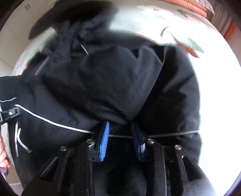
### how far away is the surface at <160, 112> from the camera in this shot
0.12 m

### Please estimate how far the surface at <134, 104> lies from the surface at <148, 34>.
0.18 m

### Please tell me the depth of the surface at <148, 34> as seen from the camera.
0.17 m

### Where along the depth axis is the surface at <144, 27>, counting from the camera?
0.18 m

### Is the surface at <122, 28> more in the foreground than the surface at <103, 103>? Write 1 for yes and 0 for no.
0

